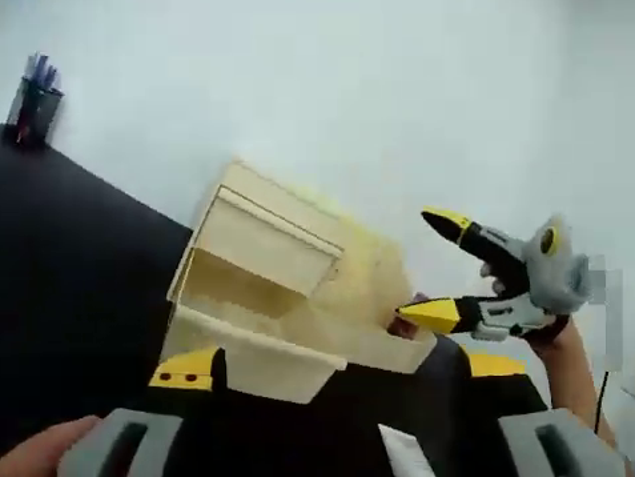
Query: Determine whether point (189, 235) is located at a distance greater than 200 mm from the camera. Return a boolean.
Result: True
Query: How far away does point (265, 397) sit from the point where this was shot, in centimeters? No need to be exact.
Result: Roughly 19 cm.
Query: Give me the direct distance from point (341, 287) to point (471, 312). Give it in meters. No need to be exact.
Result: Roughly 0.19 m.
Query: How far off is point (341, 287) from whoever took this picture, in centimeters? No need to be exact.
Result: It's about 37 cm away.
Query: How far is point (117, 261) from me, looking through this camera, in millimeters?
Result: Roughly 231 mm.
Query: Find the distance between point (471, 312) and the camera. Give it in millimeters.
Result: I'd say 194 mm.
